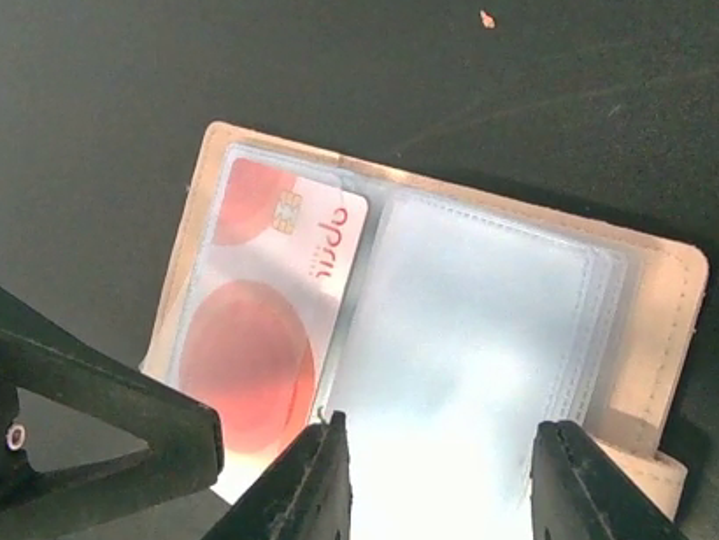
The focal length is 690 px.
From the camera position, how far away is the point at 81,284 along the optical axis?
0.896 ft

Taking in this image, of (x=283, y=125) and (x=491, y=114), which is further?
(x=283, y=125)

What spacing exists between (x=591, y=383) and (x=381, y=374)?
0.178 feet

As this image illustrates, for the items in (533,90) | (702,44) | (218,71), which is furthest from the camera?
(218,71)

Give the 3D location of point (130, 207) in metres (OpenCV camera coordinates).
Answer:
(-0.083, -0.023, 0.257)

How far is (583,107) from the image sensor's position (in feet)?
0.485

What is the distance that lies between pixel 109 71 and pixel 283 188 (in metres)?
0.126

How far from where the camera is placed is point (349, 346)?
177 millimetres

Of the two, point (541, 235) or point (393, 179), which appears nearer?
point (541, 235)

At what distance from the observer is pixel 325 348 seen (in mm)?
181

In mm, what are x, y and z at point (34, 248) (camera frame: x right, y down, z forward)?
(-136, -10, 299)

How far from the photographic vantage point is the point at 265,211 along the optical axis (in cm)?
19.8

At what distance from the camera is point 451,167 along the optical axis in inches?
6.67

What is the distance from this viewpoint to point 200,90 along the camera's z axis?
0.779 ft

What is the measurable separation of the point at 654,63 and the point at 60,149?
244mm

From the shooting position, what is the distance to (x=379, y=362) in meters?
0.172

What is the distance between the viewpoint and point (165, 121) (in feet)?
0.815

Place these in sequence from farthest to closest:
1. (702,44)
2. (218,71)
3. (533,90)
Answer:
(218,71), (533,90), (702,44)

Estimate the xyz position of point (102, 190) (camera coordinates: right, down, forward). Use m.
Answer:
(-0.098, -0.031, 0.270)

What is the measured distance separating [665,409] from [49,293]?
0.243 metres

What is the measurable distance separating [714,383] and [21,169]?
29.5 cm

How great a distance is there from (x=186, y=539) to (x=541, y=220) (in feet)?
0.492

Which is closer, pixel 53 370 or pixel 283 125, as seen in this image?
pixel 53 370
